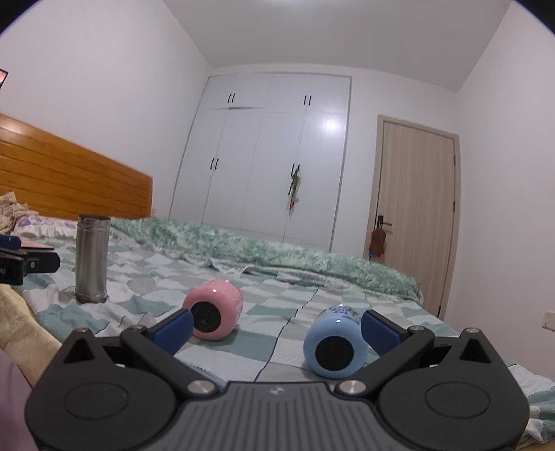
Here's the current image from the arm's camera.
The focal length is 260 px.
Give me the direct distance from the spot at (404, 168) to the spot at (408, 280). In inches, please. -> 58 inches
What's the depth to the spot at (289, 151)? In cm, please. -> 235 centimetres
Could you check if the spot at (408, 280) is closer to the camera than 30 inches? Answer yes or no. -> No
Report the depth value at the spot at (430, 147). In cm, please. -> 209 centimetres
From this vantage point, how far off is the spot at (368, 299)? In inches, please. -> 35 inches
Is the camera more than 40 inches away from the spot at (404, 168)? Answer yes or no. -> Yes
